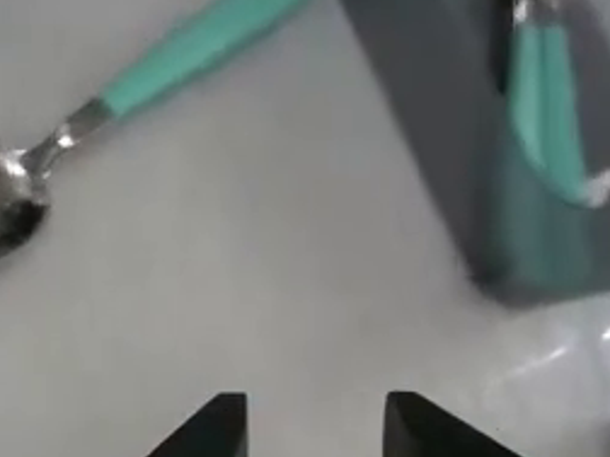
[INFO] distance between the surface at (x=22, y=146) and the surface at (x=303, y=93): 0.106m
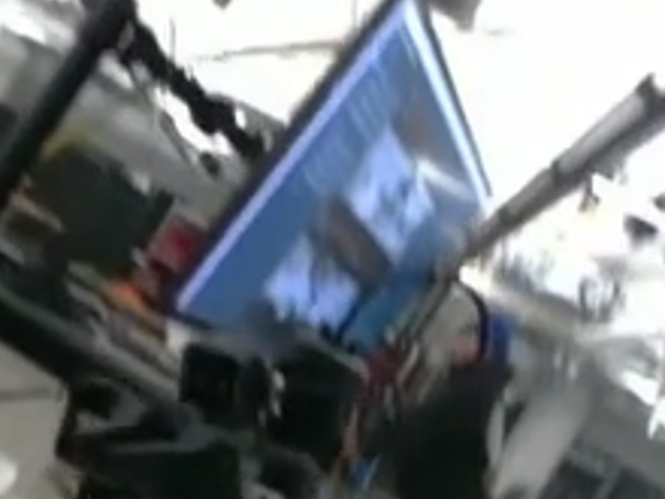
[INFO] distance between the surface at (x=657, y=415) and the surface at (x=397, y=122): 3.579m
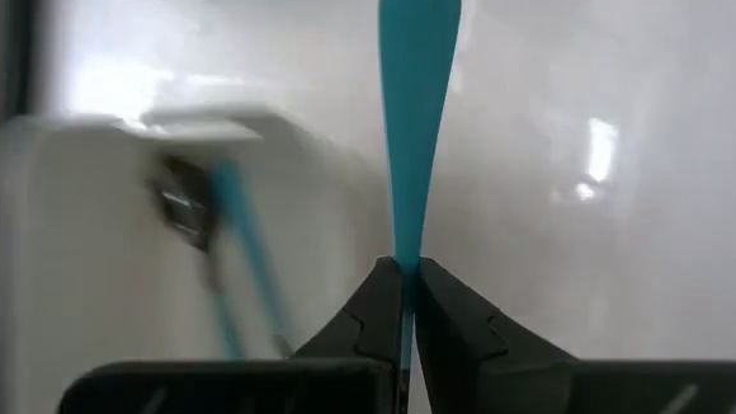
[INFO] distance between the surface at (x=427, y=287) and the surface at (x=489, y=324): 0.019m
